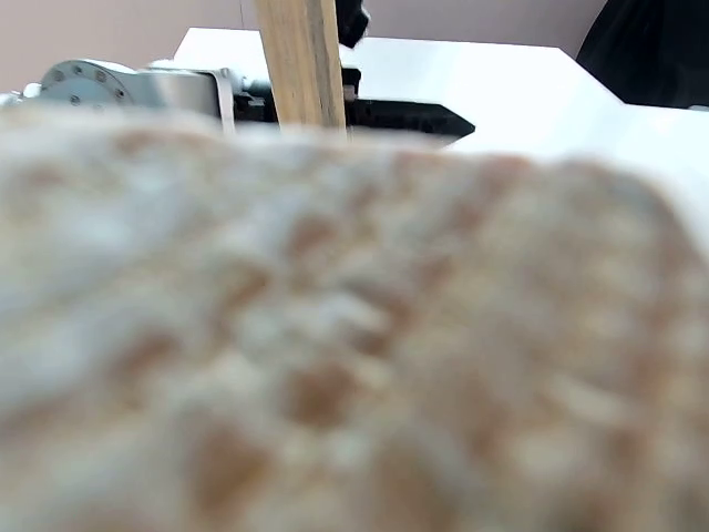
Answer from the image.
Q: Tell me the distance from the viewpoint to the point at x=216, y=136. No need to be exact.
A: 13 cm
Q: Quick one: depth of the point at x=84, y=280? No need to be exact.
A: 8 cm
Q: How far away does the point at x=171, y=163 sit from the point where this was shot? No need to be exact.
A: 12 cm
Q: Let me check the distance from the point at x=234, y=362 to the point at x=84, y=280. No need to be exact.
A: 4 cm
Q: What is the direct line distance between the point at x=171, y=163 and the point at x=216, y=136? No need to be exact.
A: 2 cm
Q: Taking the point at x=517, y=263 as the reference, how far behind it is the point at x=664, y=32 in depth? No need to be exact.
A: 84 cm
